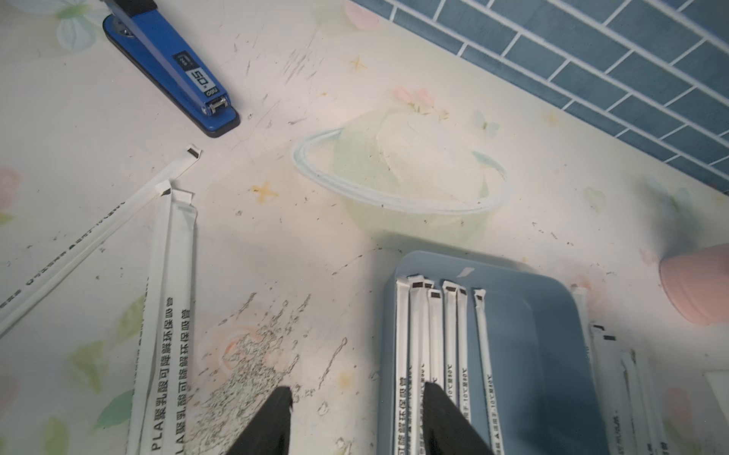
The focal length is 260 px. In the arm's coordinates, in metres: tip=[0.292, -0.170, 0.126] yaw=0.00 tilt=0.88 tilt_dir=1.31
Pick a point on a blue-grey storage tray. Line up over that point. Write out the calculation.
Blue-grey storage tray: pixel (543, 381)
Where the gripper would land: (311, 368)
Error right in the image ≈ 0.224 m
Error up in the image ≈ -0.014 m
Image right, in the arm's axes = (cos(yaw), sin(yaw)) = (cos(0.00), sin(0.00)) = (1.000, 0.000)
Image up, in the arm's axes = (-sin(yaw), cos(yaw)) = (0.000, 1.000)
Move = error right × image right + error up × image up = 0.224 × (1.000, 0.000) + (-0.014) × (0.000, 1.000) = (0.224, -0.014) m
Target = tip + move = (0.292, -0.170) + (0.224, -0.014) = (0.516, -0.184) m
Distance to move = √(0.224² + (-0.014)²) = 0.224 m
Lined up to begin with (within 0.02 m)? 0.224 ≥ 0.02, so no
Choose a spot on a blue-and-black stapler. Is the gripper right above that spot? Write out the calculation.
Blue-and-black stapler: pixel (142, 35)
Where the gripper would land: (311, 368)
Error right in the image ≈ -0.159 m
Error up in the image ≈ 0.239 m
Image right, in the arm's axes = (cos(yaw), sin(yaw)) = (cos(0.00), sin(0.00)) = (1.000, 0.000)
Image up, in the arm's axes = (-sin(yaw), cos(yaw)) = (0.000, 1.000)
Move = error right × image right + error up × image up = -0.159 × (1.000, 0.000) + 0.239 × (0.000, 1.000) = (-0.159, 0.239) m
Target = tip + move = (0.292, -0.170) + (-0.159, 0.239) = (0.133, 0.069) m
Distance to move = √((-0.159)² + 0.239²) = 0.287 m
Lined up (within 0.02 m)? 0.287 ≥ 0.02, so no
